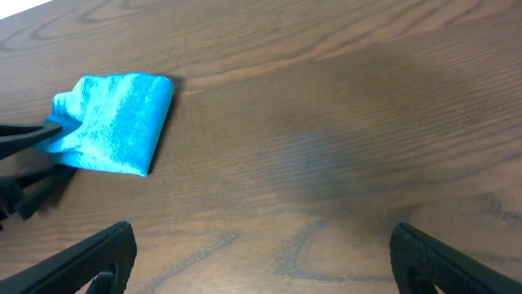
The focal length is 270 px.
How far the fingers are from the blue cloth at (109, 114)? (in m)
0.269 meters.
